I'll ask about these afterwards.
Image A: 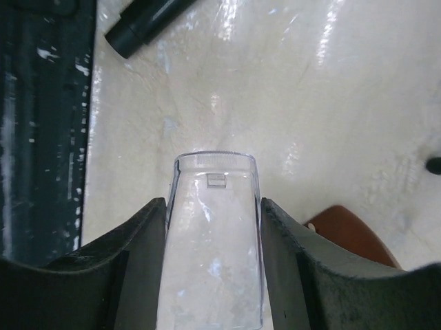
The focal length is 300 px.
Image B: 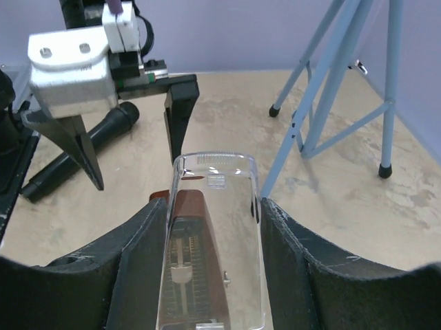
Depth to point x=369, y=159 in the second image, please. Approximately 21.1 inches.
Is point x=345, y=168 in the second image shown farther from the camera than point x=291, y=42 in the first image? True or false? True.
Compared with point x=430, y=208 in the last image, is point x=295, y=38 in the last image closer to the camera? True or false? False.
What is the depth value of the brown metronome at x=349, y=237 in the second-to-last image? Approximately 10.9 inches.
